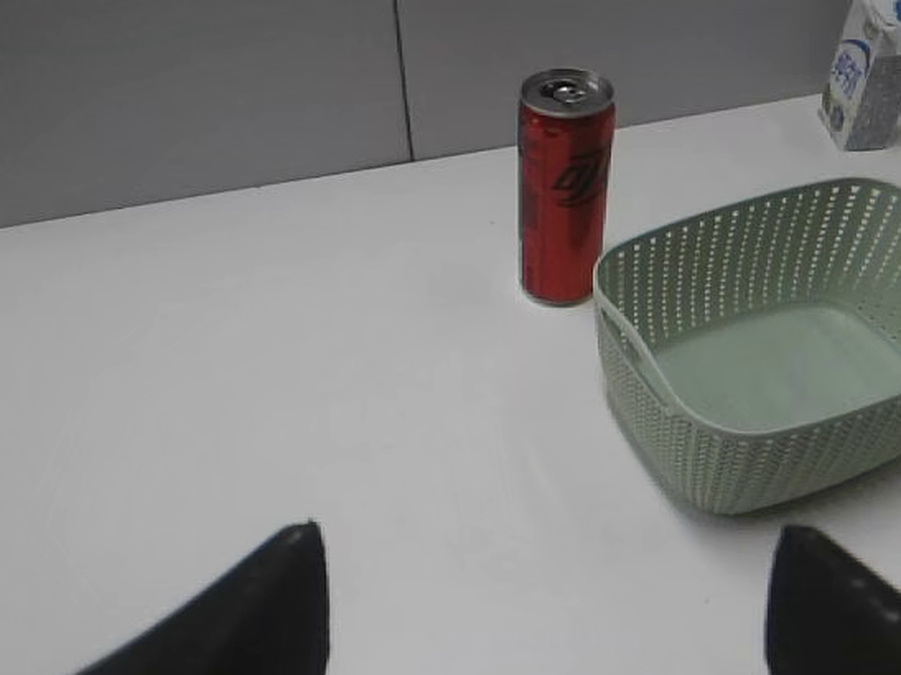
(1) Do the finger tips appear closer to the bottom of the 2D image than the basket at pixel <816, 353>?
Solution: yes
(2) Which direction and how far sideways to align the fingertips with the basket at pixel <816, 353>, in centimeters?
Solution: right by 17.5
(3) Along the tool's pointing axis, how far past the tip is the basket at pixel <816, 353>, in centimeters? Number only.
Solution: 38.4
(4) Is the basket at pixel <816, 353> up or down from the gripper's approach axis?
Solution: down
